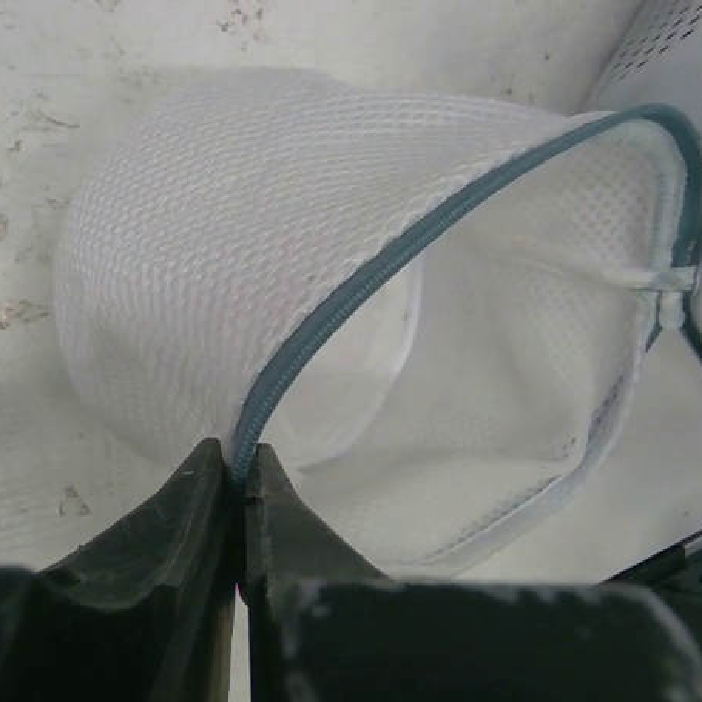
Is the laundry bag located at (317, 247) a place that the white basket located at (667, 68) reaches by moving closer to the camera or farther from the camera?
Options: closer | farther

closer

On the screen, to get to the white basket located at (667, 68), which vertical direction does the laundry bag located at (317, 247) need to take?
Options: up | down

up

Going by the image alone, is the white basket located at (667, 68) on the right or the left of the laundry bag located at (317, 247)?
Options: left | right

right

